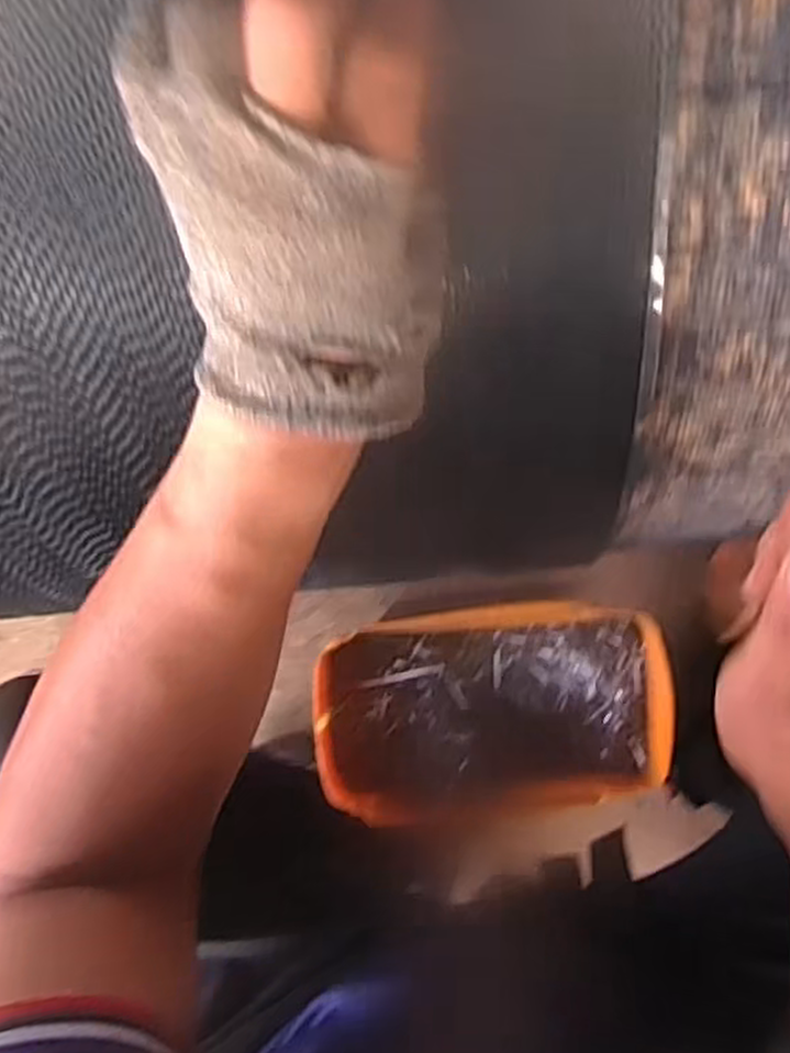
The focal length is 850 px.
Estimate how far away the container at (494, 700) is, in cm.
55.8
